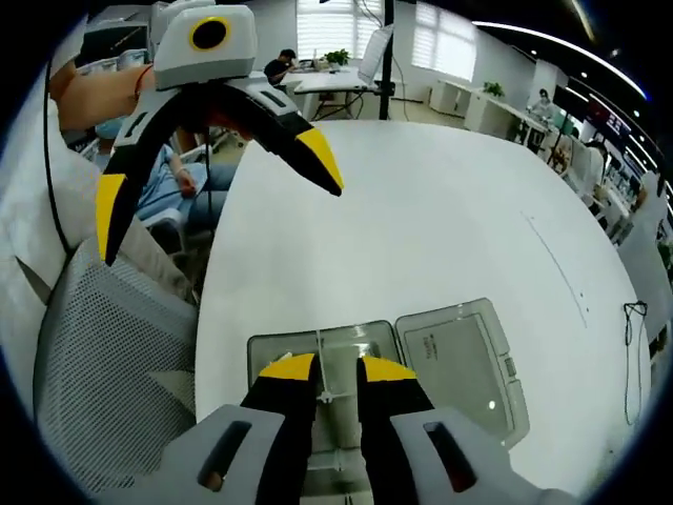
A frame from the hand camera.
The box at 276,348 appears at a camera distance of 164 mm.
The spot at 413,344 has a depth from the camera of 171 mm.
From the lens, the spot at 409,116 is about 2978 mm away.
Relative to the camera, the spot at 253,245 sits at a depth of 277 mm.
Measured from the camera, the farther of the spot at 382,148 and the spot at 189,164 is the spot at 189,164.
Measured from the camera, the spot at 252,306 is 224 mm away.
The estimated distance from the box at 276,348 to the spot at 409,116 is 3892 mm.
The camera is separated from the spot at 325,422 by 154 mm.
